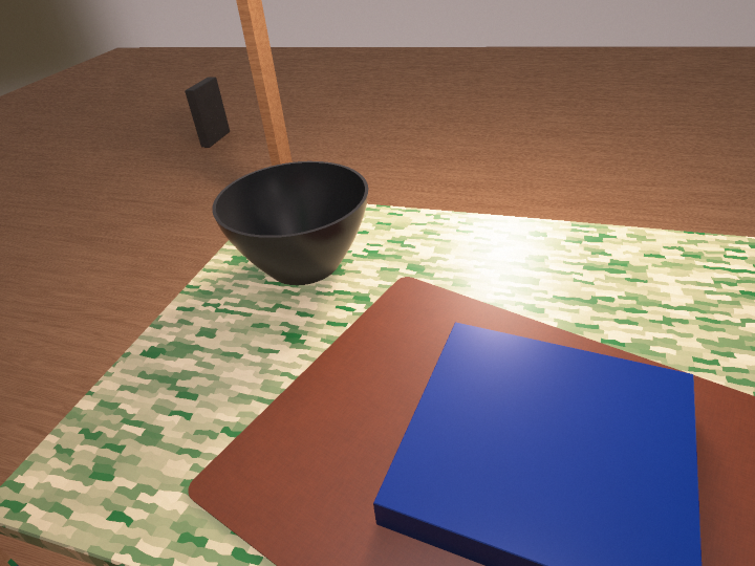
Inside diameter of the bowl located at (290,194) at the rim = 0.21 metres
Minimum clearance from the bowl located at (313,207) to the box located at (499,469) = 0.19 metres
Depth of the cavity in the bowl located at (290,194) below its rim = 0.12 metres
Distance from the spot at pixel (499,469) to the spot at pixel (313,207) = 0.53 metres
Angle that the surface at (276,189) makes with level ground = 70°
